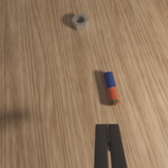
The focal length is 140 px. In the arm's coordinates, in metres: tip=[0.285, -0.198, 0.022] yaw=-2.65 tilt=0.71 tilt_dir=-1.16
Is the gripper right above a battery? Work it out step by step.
Battery: pixel (111, 88)
Going straight down, the gripper lands at: (101, 127)
Gap right in the image ≈ 0.018 m
Gap up in the image ≈ 0.070 m
Image right, in the arm's axes = (cos(yaw), sin(yaw)) = (cos(-2.65), sin(-2.65)) = (-0.882, -0.472)
Image up, in the arm's axes = (-sin(yaw), cos(yaw)) = (0.472, -0.882)
Move = gap right * image right + gap up * image up = 0.018 * (-0.882, -0.472) + 0.070 * (0.472, -0.882) = (0.017, -0.070) m
Target = tip + move = (0.285, -0.198) + (0.017, -0.070) = (0.302, -0.268) m
Distance to move = sqrt(0.017^2 + (-0.070)^2) = 0.072 m
Lined up (within 0.02 m)? 0.072 >= 0.02, so no
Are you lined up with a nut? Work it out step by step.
Nut: pixel (80, 19)
Going straight down, the gripper lands at: (101, 127)
Gap right in the image ≈ -0.048 m
Gap up in the image ≈ 0.235 m
Image right, in the arm's axes = (cos(yaw), sin(yaw)) = (cos(-2.65), sin(-2.65)) = (-0.882, -0.472)
Image up, in the arm's axes = (-sin(yaw), cos(yaw)) = (0.472, -0.882)
Move = gap right * image right + gap up * image up = -0.048 * (-0.882, -0.472) + 0.235 * (0.472, -0.882) = (0.153, -0.185) m
Target = tip + move = (0.285, -0.198) + (0.153, -0.185) = (0.438, -0.383) m
Distance to move = sqrt(0.153^2 + (-0.185)^2) = 0.240 m
Lined up (within 0.02 m)? 0.240 >= 0.02, so no
